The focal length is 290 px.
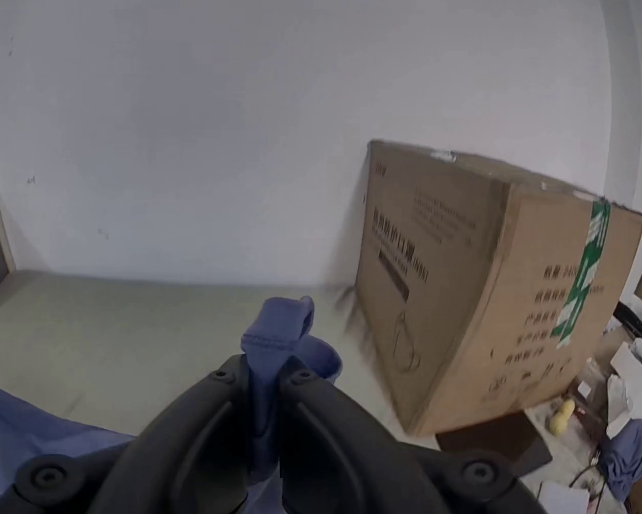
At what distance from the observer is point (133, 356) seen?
0.590 metres

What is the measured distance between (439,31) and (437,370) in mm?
965

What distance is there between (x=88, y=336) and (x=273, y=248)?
647mm

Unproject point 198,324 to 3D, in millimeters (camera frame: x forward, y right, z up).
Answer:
(756, -338, -196)

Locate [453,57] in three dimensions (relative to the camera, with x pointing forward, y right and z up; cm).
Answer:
(76.3, 47.6, 63.5)

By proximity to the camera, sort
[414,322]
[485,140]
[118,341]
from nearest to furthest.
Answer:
1. [414,322]
2. [118,341]
3. [485,140]

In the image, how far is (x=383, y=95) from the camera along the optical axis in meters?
0.802

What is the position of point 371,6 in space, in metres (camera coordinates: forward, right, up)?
(0.667, 0.198, 0.749)

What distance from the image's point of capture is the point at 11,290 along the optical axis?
2.194 feet

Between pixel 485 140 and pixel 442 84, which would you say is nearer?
pixel 442 84

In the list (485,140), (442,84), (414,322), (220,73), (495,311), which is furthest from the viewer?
(485,140)

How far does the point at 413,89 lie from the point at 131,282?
3.838ft

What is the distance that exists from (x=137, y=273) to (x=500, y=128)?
57.16 inches

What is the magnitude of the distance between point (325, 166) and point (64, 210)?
0.970 metres

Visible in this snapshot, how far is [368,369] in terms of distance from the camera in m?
0.687

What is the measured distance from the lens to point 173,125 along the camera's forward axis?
74.1 centimetres

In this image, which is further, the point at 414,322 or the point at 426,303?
the point at 414,322

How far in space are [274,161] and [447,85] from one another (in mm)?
635

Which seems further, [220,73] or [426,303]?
[220,73]

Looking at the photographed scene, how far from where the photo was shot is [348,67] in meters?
0.751

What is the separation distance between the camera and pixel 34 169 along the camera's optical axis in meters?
0.678

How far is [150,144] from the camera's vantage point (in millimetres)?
751

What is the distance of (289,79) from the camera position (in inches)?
29.29
